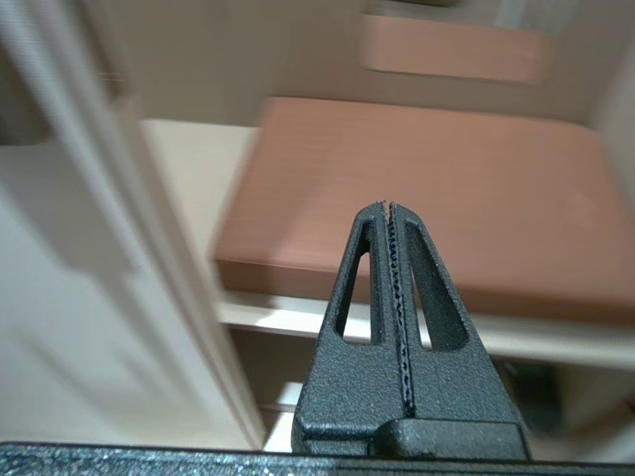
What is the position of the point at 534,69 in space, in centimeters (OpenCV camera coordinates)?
(44.1, -34.3, 84.3)

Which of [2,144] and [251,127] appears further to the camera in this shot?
[251,127]

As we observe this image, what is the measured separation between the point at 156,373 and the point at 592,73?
0.937 metres

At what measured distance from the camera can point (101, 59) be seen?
0.942 ft

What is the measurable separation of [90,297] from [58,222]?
0.121m

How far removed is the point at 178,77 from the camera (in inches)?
37.34

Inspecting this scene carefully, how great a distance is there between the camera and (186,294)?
1.548 feet

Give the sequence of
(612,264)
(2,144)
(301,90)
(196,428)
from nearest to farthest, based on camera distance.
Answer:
(2,144) < (612,264) < (196,428) < (301,90)

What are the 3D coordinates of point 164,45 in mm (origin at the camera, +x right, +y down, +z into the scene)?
(-311, -395, 897)

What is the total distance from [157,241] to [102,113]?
13.2 cm

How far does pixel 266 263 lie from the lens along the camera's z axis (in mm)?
657

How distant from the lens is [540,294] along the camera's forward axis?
62.0 cm

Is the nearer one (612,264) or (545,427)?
(612,264)

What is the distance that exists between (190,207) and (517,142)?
0.657 meters

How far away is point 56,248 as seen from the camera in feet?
1.349

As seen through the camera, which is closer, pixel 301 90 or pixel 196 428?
pixel 196 428

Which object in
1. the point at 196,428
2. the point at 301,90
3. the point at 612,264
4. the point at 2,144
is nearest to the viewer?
the point at 2,144

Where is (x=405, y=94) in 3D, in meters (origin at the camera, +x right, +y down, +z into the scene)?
(0.185, -0.303, 0.892)

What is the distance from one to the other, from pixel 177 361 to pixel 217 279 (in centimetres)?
15.5

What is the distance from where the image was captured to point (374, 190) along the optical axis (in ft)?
2.433

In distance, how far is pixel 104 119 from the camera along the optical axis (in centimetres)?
30.2

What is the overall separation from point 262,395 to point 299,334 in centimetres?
37.4

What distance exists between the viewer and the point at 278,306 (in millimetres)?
708
